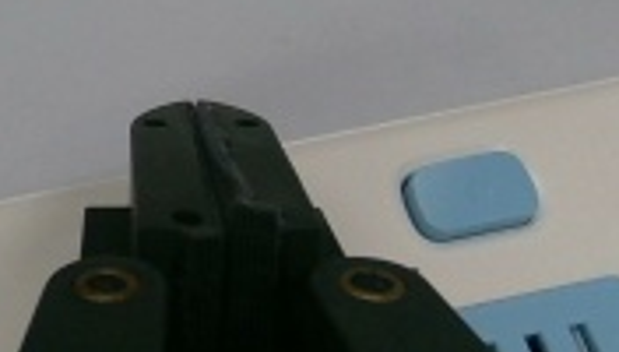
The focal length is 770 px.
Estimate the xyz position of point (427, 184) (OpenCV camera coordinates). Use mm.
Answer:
(16, 1, 119)

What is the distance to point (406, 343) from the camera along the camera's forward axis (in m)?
0.068

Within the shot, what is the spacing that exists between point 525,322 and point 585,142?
3.2 centimetres

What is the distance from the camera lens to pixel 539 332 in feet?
0.369

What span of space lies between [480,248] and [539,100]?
0.094ft

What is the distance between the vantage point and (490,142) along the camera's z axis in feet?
0.413

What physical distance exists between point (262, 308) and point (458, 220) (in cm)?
4.5

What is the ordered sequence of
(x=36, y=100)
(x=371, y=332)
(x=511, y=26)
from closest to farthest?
1. (x=371, y=332)
2. (x=36, y=100)
3. (x=511, y=26)

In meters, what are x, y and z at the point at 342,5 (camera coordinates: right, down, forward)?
(0.007, -0.038, 0.173)

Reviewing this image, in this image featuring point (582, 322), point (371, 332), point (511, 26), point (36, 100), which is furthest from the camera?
point (511, 26)

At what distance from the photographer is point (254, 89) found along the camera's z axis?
6.33 inches

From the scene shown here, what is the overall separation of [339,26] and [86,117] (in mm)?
58

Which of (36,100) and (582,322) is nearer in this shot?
(582,322)

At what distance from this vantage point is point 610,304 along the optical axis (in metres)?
0.115

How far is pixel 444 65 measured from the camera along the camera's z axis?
169mm

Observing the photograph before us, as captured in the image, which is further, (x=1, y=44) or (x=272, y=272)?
(x=1, y=44)

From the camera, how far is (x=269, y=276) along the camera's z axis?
80mm

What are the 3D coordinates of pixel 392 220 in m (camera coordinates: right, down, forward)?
(0.011, 0.006, 0.118)

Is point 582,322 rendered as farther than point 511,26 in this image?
No

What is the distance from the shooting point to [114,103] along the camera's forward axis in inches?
6.10

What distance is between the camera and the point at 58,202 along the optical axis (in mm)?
112
